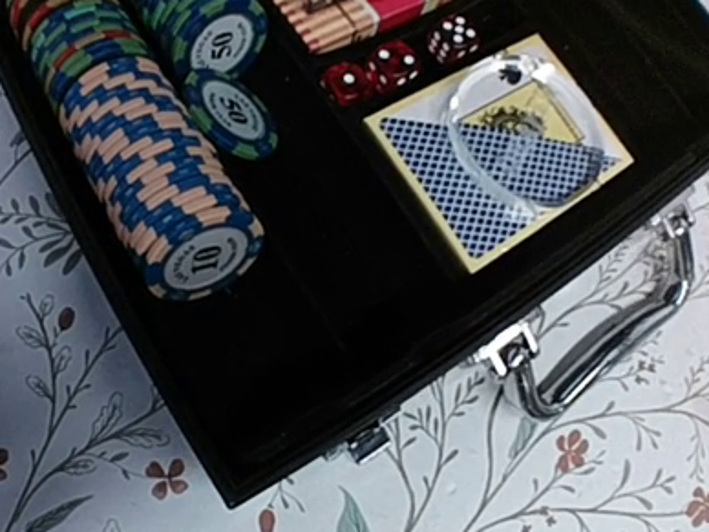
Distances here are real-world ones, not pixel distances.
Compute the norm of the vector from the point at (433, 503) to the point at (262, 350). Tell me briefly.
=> About 8.0 centimetres.
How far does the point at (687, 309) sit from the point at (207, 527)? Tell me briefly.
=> 21.3 centimetres
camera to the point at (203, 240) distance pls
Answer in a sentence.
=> It's 17.6 centimetres away.
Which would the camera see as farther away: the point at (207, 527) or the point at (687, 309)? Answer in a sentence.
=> The point at (687, 309) is further away.
